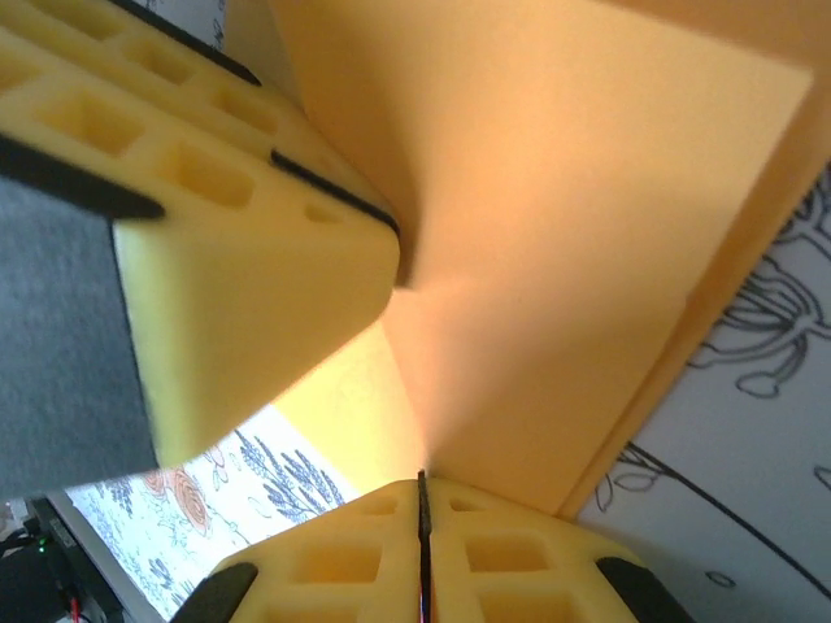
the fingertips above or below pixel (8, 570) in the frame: above
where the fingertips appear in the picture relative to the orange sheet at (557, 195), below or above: below
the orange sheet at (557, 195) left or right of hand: right
